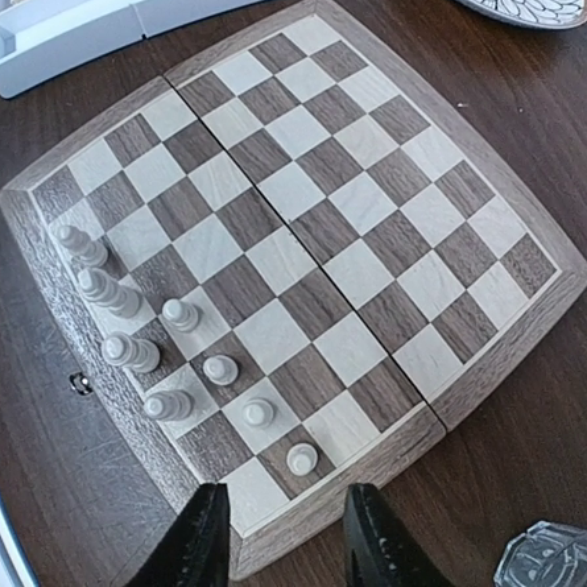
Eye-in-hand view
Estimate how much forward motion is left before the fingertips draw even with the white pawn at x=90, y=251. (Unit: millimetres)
Something like 155 mm.
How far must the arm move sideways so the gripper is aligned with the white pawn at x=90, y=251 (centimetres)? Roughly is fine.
It's 11 cm left.
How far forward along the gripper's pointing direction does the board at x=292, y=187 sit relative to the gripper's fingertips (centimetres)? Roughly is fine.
Around 19 cm forward.
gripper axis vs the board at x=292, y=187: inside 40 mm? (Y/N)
Y
